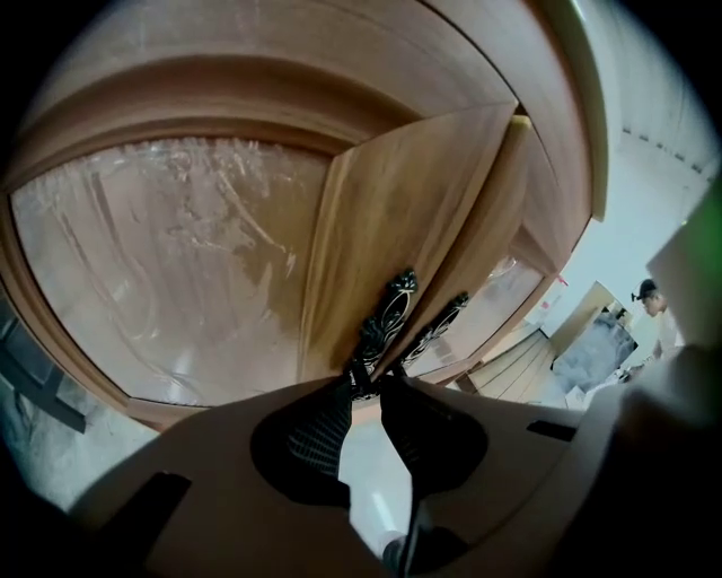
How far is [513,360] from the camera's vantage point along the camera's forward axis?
33.18 inches
